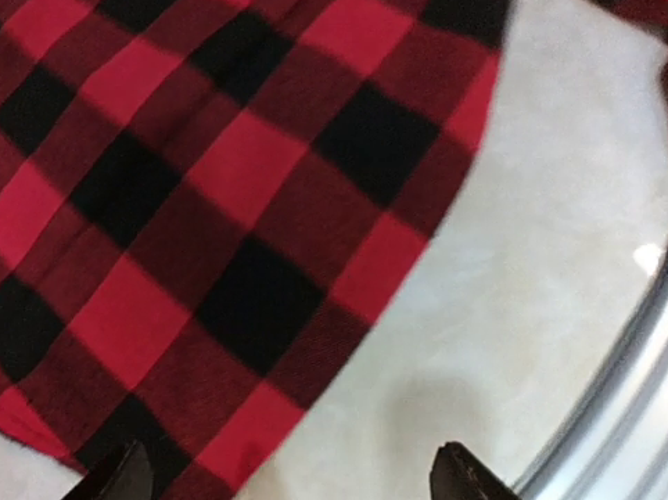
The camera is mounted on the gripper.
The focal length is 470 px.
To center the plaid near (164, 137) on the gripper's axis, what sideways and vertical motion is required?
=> left by 54 millimetres, up by 40 millimetres
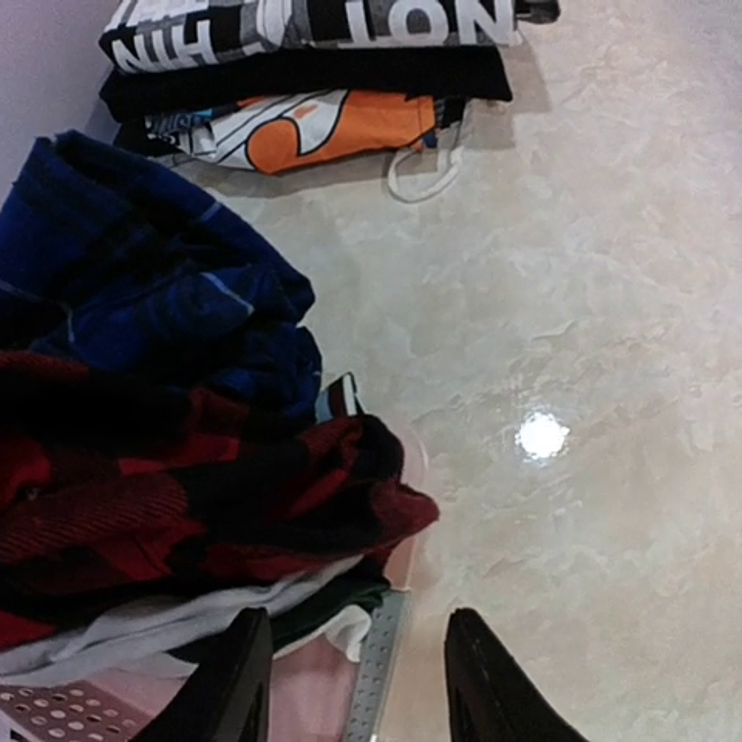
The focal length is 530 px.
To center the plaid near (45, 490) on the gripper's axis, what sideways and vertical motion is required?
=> left by 62 millimetres, up by 26 millimetres
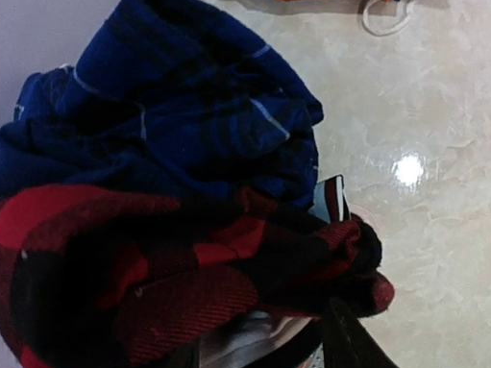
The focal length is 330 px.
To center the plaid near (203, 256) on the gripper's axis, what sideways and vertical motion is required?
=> left by 16 millimetres, up by 24 millimetres
